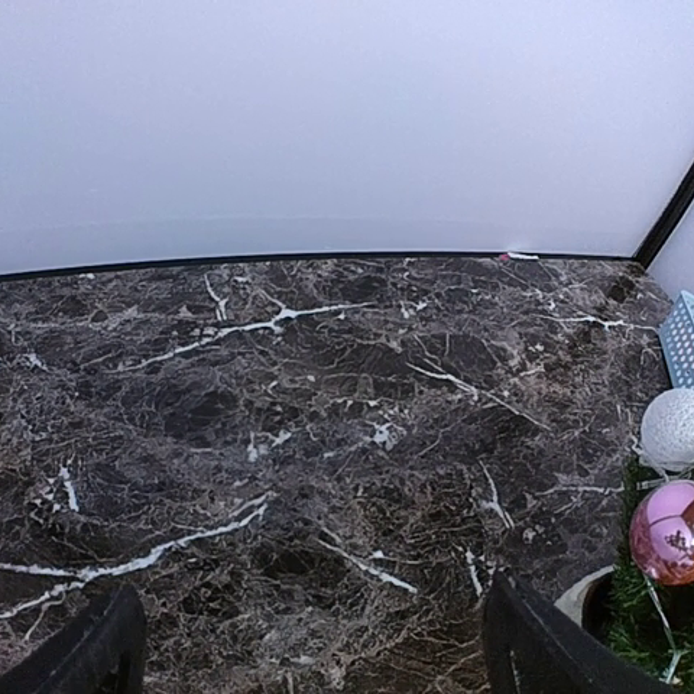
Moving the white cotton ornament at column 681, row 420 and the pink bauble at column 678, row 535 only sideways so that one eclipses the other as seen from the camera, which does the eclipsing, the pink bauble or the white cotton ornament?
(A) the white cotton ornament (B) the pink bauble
B
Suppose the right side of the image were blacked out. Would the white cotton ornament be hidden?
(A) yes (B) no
A
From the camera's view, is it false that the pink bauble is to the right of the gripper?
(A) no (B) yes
A
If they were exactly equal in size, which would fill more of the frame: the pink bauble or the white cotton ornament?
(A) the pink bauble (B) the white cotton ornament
A
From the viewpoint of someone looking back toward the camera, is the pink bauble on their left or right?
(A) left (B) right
A
